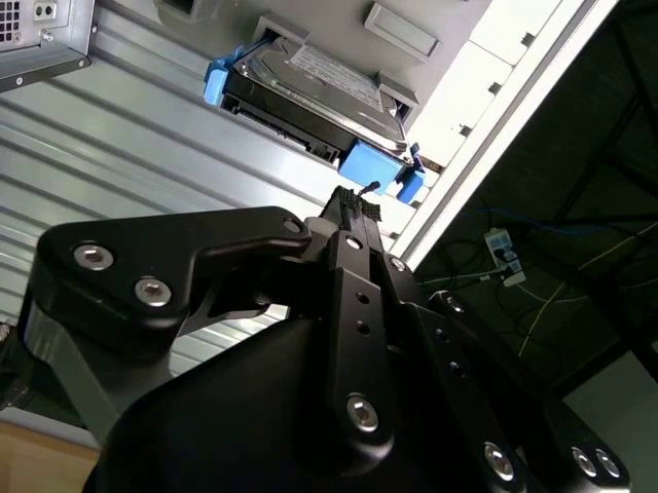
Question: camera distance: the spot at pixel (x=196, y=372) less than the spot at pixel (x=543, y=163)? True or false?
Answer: True

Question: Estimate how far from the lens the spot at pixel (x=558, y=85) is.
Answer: 107 cm

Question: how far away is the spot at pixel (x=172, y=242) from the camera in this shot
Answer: 8 cm

